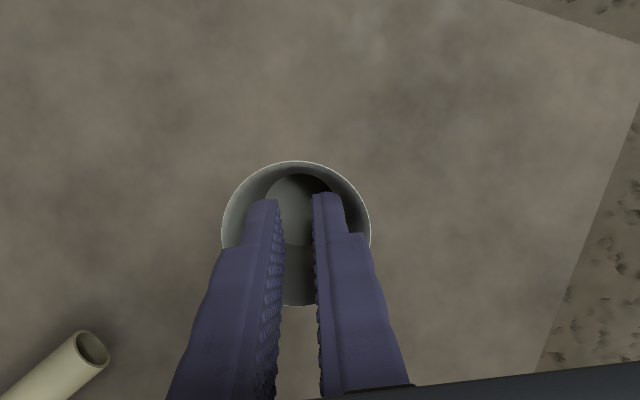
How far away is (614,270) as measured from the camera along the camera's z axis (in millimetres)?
1160

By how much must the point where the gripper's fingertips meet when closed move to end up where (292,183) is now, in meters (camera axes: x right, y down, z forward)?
(-0.004, -0.017, 0.028)

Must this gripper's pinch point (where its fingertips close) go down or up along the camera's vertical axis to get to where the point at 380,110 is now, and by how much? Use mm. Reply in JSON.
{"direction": "up", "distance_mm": 65}

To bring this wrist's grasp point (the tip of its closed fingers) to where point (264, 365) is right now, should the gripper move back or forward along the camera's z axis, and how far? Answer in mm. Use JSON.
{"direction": "back", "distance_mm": 92}

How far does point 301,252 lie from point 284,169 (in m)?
0.052

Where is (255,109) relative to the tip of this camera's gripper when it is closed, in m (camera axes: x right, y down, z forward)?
(-0.031, -0.066, 0.110)

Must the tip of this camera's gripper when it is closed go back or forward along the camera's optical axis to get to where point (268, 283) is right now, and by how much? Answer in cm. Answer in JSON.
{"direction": "back", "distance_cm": 6.7}

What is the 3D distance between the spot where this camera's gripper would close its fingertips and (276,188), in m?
0.034

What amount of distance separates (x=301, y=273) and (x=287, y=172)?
0.141 feet

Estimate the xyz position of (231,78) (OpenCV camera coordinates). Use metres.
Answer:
(-0.055, -0.075, 0.315)

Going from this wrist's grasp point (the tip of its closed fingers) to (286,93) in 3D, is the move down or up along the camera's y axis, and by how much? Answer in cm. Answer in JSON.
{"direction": "up", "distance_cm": 7.6}

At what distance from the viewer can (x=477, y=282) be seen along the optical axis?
33.7cm

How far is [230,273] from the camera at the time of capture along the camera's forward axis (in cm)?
14.3

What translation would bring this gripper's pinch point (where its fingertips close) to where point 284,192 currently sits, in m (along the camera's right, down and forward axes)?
(-0.008, -0.013, 0.029)

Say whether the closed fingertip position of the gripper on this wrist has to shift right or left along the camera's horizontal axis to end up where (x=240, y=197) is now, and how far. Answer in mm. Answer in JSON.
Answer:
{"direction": "left", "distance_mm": 21}

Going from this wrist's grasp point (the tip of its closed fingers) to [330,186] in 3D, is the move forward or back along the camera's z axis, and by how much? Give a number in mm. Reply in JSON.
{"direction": "forward", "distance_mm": 22}

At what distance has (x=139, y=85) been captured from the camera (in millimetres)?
314

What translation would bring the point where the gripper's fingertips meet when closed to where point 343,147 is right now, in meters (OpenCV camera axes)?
(0.024, -0.043, 0.114)

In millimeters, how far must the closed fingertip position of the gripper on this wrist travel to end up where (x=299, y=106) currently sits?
129

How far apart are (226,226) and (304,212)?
0.057 metres
